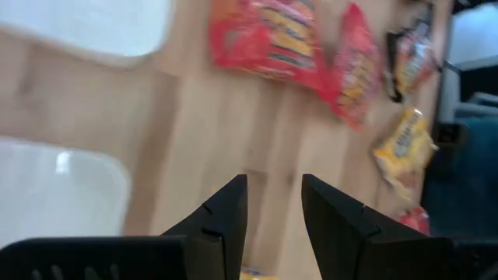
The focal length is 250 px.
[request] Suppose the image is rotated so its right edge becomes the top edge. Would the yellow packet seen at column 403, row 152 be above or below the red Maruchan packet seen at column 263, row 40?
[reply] Above.
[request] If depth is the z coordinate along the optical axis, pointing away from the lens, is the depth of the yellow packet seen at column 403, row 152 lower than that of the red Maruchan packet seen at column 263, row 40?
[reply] No.
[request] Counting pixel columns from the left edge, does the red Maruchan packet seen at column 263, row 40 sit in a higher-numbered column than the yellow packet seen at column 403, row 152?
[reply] No.
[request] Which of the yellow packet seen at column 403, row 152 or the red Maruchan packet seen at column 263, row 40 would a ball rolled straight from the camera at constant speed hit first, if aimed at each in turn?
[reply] The red Maruchan packet.
